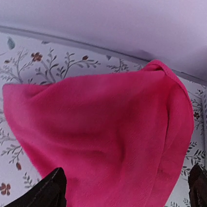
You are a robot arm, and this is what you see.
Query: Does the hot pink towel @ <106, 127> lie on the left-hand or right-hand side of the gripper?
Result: Left
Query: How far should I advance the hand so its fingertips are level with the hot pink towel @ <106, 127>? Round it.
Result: 0.10m
